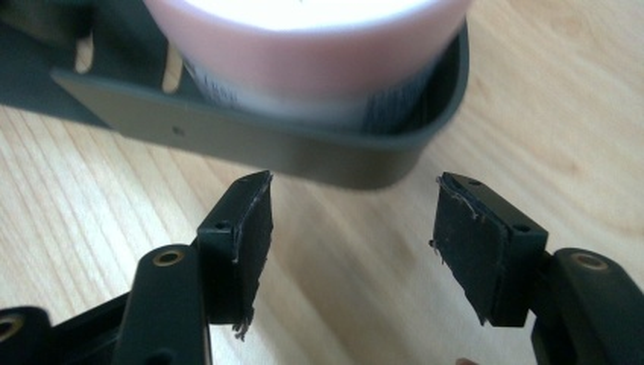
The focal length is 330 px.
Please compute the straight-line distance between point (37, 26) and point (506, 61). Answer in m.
0.21 m

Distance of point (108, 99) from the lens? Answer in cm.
10 cm

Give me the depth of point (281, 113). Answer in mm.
92 mm

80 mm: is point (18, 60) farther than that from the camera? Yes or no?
yes

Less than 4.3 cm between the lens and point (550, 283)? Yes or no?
no

